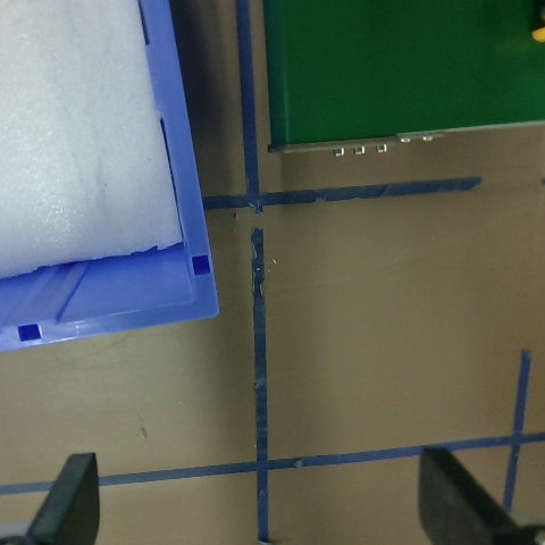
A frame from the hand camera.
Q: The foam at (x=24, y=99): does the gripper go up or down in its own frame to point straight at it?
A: Up
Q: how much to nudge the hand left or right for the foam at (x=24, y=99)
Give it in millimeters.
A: Left: 137 millimeters
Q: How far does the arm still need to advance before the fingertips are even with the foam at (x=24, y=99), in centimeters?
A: Around 20.4 centimeters
